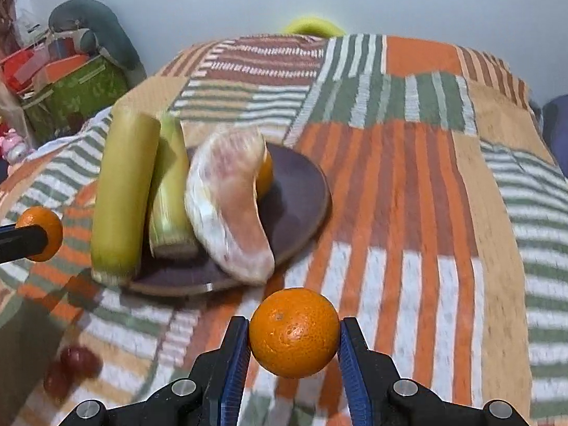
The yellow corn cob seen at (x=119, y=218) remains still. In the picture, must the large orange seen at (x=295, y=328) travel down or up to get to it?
up
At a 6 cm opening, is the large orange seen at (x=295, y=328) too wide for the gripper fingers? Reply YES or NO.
NO
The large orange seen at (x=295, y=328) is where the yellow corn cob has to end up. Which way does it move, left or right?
right
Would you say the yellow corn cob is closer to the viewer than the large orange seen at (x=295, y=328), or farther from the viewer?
farther
